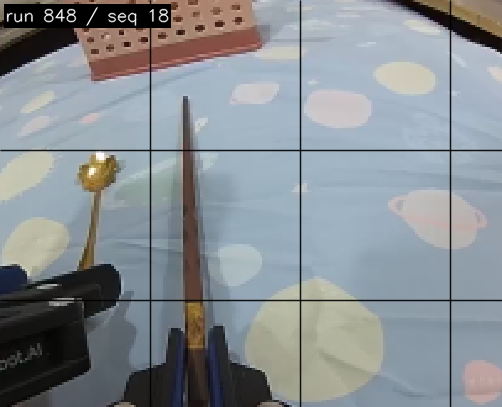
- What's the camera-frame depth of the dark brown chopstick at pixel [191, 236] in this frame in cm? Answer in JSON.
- {"answer_cm": 15.8}
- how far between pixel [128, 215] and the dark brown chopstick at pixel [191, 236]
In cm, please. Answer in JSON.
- {"answer_cm": 5.9}
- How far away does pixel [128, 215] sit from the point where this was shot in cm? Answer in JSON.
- {"answer_cm": 19.9}
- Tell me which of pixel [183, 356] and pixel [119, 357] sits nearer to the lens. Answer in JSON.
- {"answer": "pixel [183, 356]"}
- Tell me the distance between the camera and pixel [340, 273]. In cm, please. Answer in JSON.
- {"answer_cm": 15.5}
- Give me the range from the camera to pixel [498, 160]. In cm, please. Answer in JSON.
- {"answer_cm": 19.6}
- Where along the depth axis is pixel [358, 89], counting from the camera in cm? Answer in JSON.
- {"answer_cm": 26.6}
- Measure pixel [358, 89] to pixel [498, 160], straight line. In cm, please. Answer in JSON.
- {"answer_cm": 11.6}
